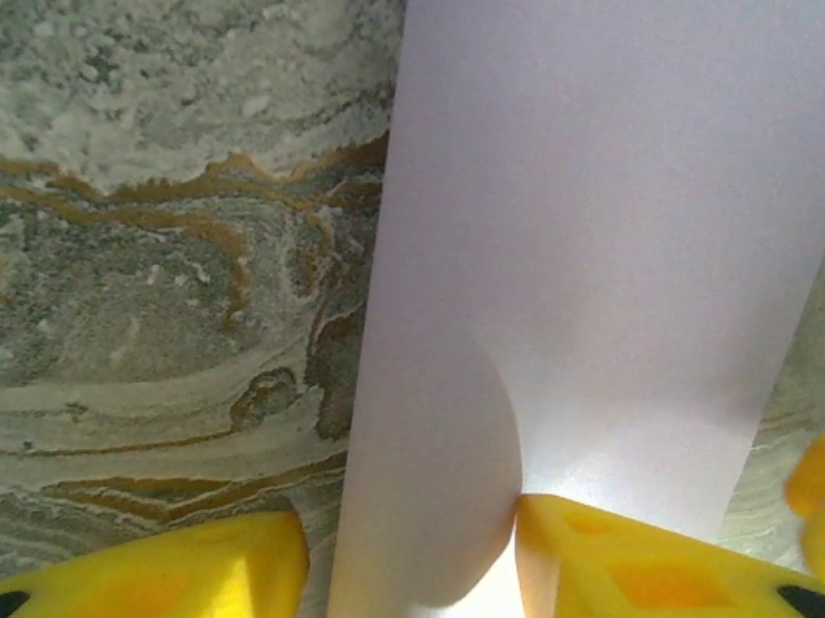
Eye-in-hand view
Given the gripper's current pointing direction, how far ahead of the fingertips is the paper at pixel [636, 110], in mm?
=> 18mm.
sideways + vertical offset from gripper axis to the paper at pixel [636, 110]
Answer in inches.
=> You'd move 1.3in right and 2.3in up.
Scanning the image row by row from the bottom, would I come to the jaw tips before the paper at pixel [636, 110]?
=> Yes.
